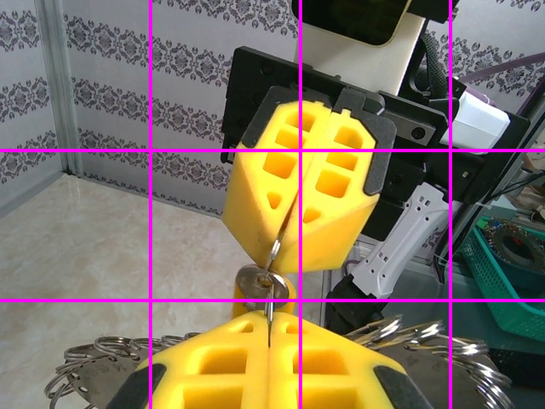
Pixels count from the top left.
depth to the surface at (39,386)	470 mm
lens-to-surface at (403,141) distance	159 mm
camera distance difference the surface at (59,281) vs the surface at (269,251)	514 mm
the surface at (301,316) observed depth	662 mm
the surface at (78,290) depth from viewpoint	605 mm
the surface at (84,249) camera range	687 mm
